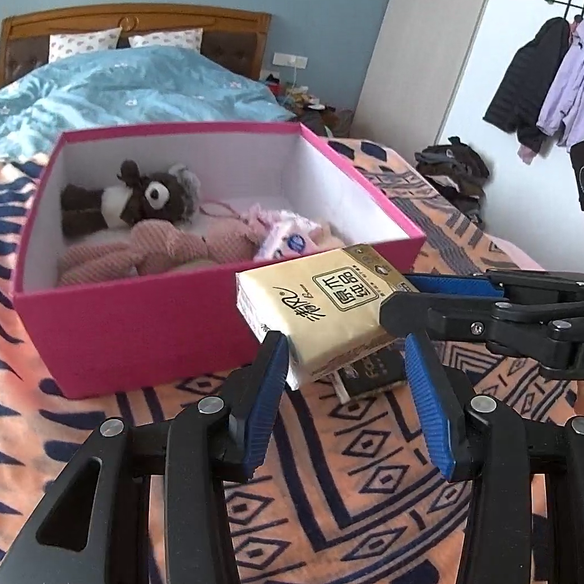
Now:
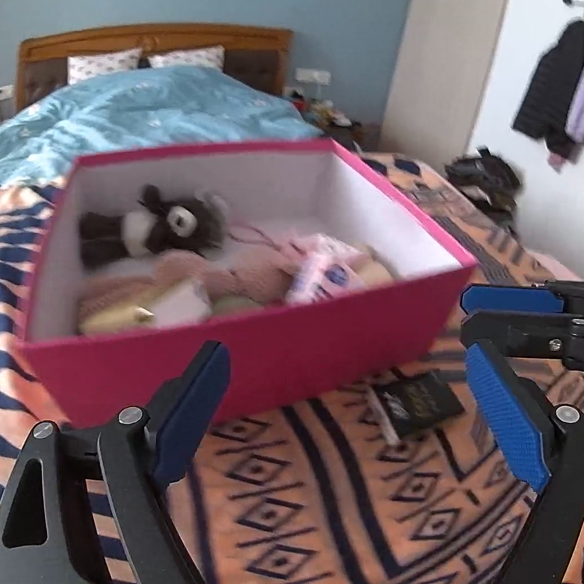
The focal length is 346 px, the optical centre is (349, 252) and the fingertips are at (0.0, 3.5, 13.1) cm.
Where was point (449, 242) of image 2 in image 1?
[401, 219]
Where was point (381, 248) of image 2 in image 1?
[341, 224]
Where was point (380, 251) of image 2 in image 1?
[339, 227]
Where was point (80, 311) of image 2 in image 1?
[62, 277]
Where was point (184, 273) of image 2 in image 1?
[158, 238]
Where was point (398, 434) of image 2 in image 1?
[349, 394]
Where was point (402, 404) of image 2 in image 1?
[353, 365]
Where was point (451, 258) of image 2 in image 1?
[402, 233]
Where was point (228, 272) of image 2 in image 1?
[199, 238]
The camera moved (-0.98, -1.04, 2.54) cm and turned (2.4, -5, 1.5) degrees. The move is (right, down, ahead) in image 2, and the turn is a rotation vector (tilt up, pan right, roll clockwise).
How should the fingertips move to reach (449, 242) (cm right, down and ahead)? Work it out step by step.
In image 1: (401, 219)
Lens distortion: too large to triangulate
Depth by eye ≈ 26.1 cm
Right of the camera ≈ 7.8 cm
Down from the camera ≈ -0.7 cm
From the fingertips = (right, down, depth) - fingertips = (7.8, -0.7, 26.1) - (0.0, 3.5, 13.1) = (7.8, -4.2, 13.0) cm
Between the fingers? no
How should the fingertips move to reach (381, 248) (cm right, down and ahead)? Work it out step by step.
In image 1: (341, 224)
Lens distortion: too large to triangulate
Depth by eye ≈ 34.0 cm
Right of the camera = (x - centre x) * depth / focal length = (381 - 349) * 34.0 / 346 = 3.1 cm
Down from the camera = (y - centre y) * depth / focal length = (248 - 252) * 34.0 / 346 = -0.4 cm
From the fingertips = (right, down, depth) - fingertips = (3.1, -0.4, 34.0) - (0.0, 3.5, 13.1) = (3.1, -3.9, 20.9) cm
Between the fingers? no
